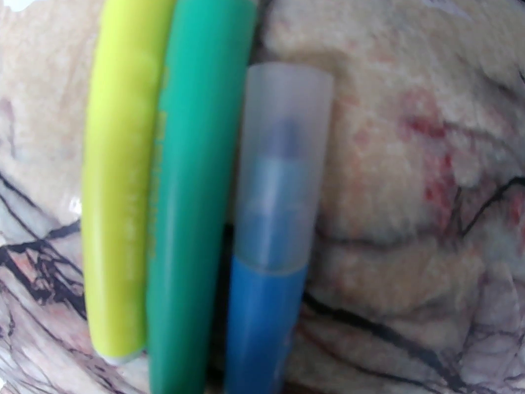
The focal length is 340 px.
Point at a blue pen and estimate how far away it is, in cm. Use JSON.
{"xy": [259, 326], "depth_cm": 6.3}
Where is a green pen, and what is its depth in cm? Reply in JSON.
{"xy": [194, 193], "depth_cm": 5.6}
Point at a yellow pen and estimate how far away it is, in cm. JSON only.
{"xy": [116, 193], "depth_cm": 5.6}
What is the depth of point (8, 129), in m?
0.07
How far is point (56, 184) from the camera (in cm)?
7.2
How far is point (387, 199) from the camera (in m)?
0.07
